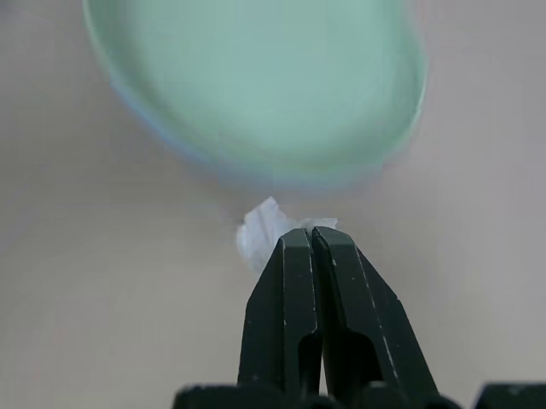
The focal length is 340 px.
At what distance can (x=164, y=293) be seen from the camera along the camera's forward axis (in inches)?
6.42

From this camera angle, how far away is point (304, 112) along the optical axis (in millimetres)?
202

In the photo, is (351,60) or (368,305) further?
(351,60)

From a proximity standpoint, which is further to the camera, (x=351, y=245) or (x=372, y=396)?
(x=351, y=245)

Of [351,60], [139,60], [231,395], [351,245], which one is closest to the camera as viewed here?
[231,395]

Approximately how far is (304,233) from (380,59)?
7.49 inches

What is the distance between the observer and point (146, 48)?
0.566 feet

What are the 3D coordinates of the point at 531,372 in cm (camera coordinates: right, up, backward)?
(18.2, -11.6, -23.0)

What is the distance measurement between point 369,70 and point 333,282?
197mm

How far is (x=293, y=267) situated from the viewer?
7.3 centimetres

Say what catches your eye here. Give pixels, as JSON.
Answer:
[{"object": "small white crumpled scrap", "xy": [259, 229]}]

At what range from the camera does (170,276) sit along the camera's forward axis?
16.6 centimetres

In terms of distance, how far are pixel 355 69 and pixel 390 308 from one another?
0.20 m

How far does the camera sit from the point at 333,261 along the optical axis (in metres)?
0.07

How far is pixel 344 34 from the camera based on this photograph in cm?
22.7

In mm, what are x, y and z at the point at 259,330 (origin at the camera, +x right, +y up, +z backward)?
(-2, -23, -62)

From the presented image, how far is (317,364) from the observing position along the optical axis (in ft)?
0.21

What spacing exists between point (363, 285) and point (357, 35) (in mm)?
213
